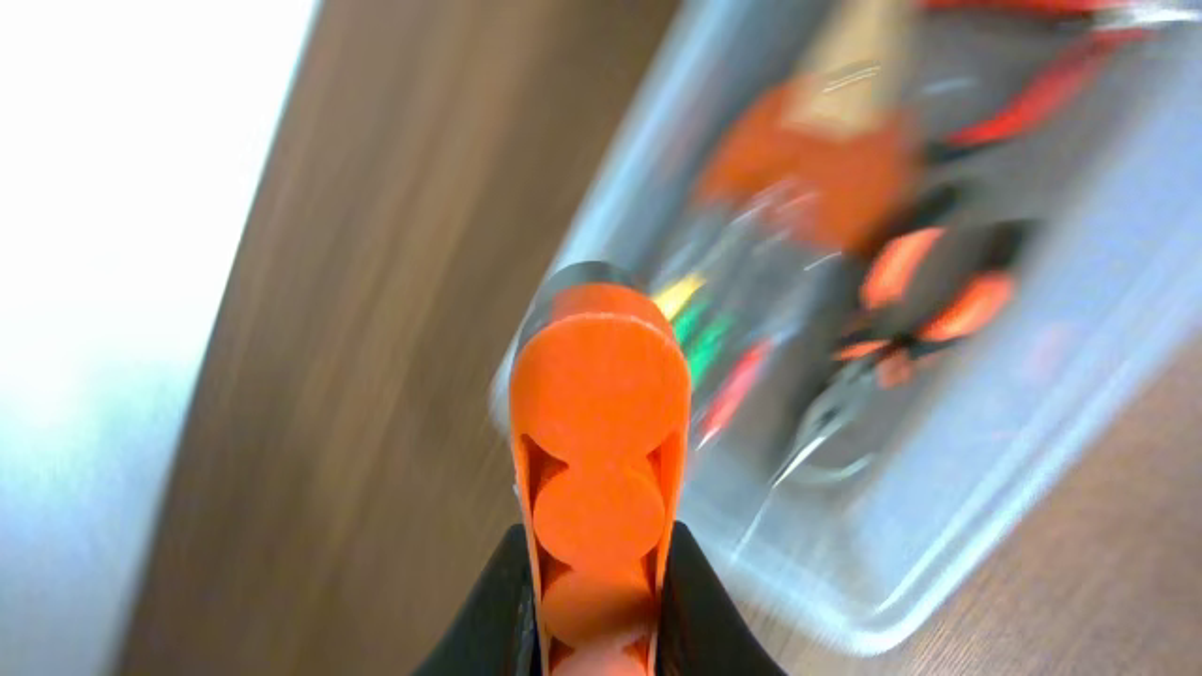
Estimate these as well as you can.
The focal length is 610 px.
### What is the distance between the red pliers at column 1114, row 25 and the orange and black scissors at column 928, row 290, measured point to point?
0.134m

